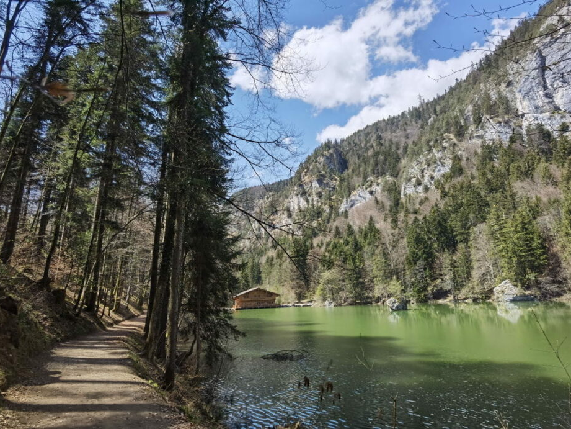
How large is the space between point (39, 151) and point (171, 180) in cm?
1394

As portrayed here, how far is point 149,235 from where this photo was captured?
15.3m

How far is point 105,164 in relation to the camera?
39.7 feet

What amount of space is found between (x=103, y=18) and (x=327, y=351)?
18351 millimetres

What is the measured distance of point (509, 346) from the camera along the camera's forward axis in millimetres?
18957

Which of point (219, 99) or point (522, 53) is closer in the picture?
point (522, 53)

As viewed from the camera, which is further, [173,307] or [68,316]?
[68,316]

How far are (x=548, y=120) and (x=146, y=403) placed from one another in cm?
709

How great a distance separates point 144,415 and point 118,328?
1216 centimetres

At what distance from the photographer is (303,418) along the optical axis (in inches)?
360

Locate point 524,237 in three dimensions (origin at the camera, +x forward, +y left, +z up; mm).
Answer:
(48955, -34901, -3362)

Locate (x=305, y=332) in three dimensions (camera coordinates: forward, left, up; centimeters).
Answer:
(2740, -167, -986)

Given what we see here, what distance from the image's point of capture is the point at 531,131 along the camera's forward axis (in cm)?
285

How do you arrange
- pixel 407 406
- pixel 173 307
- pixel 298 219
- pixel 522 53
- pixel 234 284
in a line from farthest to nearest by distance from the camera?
pixel 234 284, pixel 407 406, pixel 173 307, pixel 298 219, pixel 522 53

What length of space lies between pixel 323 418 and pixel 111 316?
14.8 m

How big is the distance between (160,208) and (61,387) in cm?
548

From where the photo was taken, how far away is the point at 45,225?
57.3 ft

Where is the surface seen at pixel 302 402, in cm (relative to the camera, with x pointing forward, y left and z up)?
(1058, -54, -607)

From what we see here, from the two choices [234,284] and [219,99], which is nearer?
[219,99]

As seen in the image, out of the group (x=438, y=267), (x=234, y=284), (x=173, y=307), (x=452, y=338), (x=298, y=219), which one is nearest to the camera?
(x=298, y=219)

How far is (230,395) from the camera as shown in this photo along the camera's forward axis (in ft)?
36.0

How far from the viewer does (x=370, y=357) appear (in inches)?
673

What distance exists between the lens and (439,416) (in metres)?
9.69
